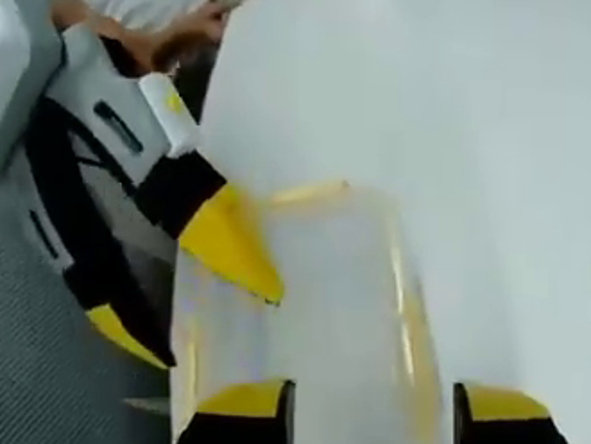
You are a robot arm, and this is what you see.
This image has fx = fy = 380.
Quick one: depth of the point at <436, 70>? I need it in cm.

28.2 cm.

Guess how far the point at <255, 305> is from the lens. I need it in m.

0.256 m.

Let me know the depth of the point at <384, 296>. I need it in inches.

8.7 in.

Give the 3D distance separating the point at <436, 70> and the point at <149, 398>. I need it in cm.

36.8 cm.

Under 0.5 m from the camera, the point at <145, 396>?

Yep.

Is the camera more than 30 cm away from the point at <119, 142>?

Nope.

